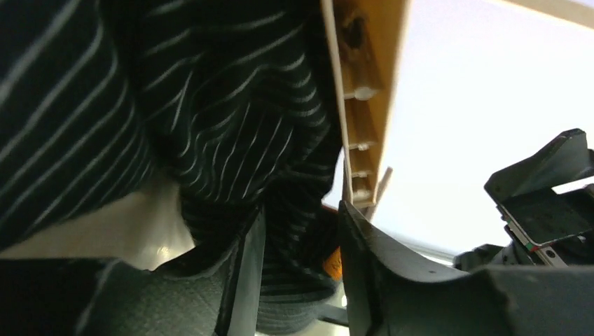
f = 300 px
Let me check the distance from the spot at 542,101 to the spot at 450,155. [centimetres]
19.1 cm
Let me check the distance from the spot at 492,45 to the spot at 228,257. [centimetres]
60.5 cm
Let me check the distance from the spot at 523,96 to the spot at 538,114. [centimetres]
5.4 cm
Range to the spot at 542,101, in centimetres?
57.8 cm
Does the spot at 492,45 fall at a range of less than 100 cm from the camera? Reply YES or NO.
YES
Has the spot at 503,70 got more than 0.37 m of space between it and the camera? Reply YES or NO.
YES
